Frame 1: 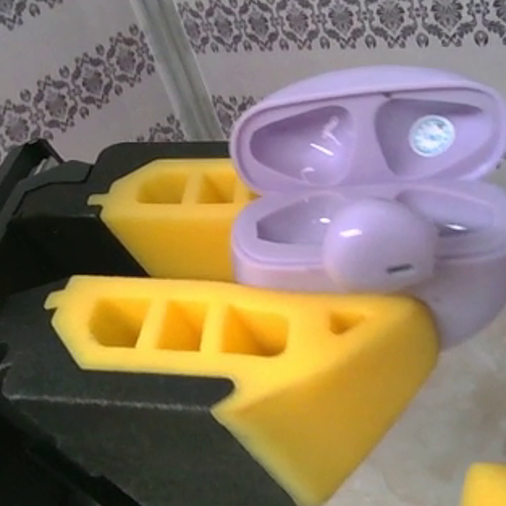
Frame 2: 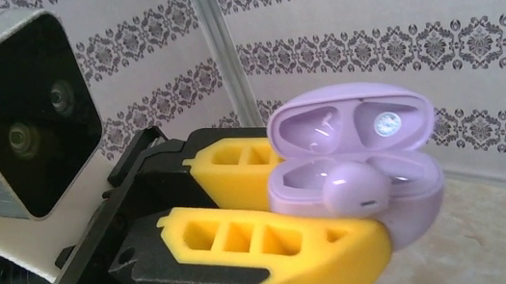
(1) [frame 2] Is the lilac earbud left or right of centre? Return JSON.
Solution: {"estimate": "right"}
